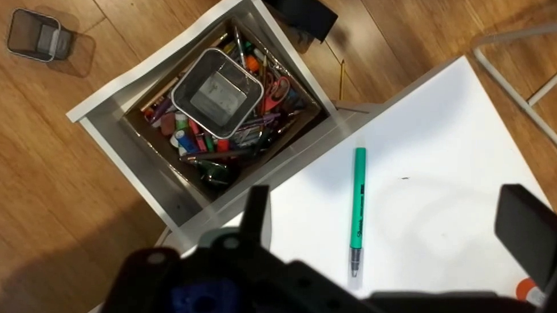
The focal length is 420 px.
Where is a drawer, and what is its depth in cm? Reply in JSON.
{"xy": [176, 201], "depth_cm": 71.9}
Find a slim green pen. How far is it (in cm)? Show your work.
Pixel: (359, 182)
Edge pixels: (355, 277), (359, 148)
Size in the image = sqrt((359 - 355)^2 + (277 - 148)^2) = 129 px
Real size: about 12.4 cm
Depth = focal length * real size / size in the image = 420 * 12.4 / 129 = 40.4 cm
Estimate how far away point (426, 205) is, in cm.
40.0
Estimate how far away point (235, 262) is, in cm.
10.9
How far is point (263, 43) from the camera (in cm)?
67.3
